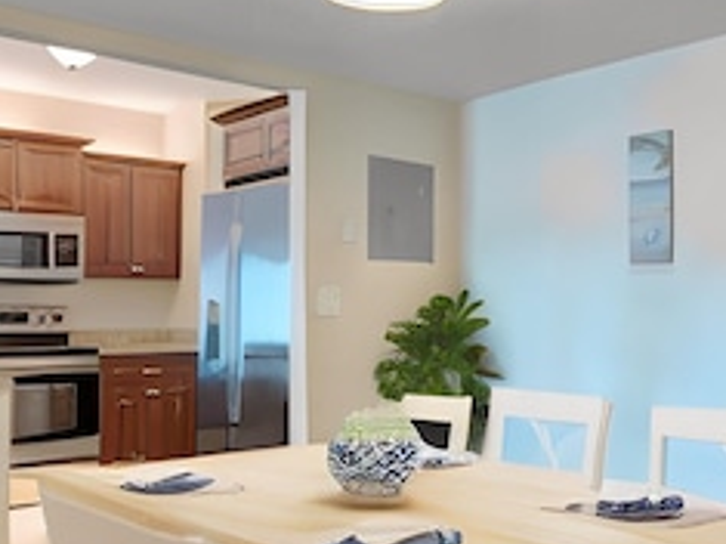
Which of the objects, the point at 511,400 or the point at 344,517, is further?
the point at 511,400

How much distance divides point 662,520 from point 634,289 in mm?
2195

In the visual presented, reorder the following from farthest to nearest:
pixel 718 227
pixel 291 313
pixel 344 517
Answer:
1. pixel 291 313
2. pixel 718 227
3. pixel 344 517

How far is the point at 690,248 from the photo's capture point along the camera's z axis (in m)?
3.35

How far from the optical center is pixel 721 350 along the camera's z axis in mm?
3227

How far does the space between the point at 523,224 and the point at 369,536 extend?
2.90 metres

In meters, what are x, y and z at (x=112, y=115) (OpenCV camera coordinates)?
(-1.65, -1.06, 6.74)

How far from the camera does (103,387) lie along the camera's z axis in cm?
597

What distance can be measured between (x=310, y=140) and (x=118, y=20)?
0.93 m

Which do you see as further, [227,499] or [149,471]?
[149,471]

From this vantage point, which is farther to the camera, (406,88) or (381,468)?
(406,88)

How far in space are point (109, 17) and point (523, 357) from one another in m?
2.18

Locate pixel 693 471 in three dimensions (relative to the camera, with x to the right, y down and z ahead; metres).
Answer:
(1.28, 0.77, 3.26)

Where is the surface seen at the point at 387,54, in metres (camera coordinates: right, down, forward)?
(0.13, -0.89, 3.79)

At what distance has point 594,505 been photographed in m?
1.64

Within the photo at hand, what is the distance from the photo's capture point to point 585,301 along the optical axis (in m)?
3.81

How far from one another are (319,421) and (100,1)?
187 cm

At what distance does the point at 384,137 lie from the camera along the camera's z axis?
14.2 feet

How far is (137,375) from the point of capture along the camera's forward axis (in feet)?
19.8

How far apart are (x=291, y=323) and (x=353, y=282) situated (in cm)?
33

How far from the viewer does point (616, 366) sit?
3.67 m

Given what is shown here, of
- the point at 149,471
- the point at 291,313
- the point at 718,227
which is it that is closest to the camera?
the point at 149,471

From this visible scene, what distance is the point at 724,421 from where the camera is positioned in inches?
76.6
